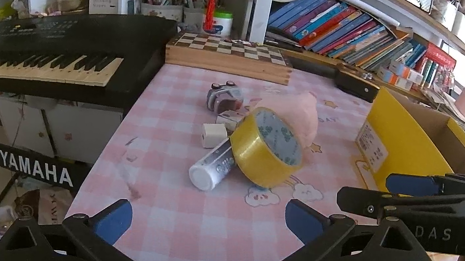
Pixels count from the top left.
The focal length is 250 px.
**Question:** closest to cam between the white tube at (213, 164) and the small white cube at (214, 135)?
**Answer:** white tube

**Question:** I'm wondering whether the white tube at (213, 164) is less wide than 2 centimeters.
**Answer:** no

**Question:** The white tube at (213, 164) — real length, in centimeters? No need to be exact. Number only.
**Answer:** 6

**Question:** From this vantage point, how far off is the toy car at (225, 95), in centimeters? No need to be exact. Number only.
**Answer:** 38

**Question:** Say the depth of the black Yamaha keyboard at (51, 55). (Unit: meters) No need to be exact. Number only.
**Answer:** 0.48

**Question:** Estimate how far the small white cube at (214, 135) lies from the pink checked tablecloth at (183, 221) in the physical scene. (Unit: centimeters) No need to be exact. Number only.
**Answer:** 12

